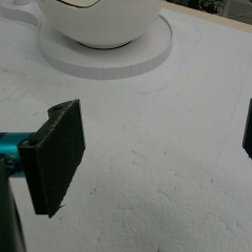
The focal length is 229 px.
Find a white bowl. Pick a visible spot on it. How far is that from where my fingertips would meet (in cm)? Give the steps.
Where the fingertips would meet: pixel (163, 139), depth ≈ 11.2 cm
White bowl: pixel (100, 20), depth ≈ 20.6 cm
Ahead = object depth − fingertip depth = 20.6 − 11.2 = 9.4 cm
Right of the fingertips ≈ -5.0 cm
Down from the fingertips ≈ -10.2 cm
Straight-line distance = √(ahead² + right² + down²) = √(9.4² + (-5.0)² + (-10.2)²) = 14.7 cm
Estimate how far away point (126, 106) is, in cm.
21.8
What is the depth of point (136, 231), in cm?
14.6
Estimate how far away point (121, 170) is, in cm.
17.4
